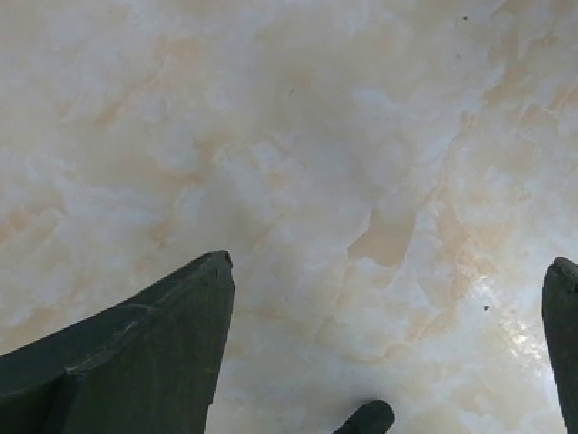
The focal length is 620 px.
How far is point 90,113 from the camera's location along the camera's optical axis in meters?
0.363

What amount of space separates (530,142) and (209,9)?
0.192 meters

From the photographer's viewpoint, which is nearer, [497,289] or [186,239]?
[497,289]

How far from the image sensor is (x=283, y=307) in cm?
34.8

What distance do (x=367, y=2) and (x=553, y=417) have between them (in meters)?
0.250

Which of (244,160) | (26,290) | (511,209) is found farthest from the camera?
(26,290)

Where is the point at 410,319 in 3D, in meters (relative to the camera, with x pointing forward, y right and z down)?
(0.335, 0.067, 0.056)

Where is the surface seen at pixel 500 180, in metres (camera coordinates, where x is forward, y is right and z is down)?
(0.323, 0.115, -0.020)

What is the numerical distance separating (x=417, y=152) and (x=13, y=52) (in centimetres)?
23.5

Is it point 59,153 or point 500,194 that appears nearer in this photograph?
point 500,194

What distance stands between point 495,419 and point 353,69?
207mm

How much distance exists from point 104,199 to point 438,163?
188mm

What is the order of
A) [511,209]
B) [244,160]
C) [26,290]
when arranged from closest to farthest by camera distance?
[511,209], [244,160], [26,290]

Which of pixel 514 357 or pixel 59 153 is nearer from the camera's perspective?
pixel 514 357

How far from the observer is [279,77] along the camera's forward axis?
34.3 cm

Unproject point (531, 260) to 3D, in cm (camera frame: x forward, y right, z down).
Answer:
(32.2, 13.2, 2.4)

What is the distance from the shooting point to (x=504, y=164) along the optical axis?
32.2cm

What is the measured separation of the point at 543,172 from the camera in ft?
1.045

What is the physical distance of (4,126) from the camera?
37.3 centimetres

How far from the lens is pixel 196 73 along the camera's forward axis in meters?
0.351

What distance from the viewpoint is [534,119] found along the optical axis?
0.318m

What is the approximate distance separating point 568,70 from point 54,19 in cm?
28.8

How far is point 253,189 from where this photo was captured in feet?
1.142
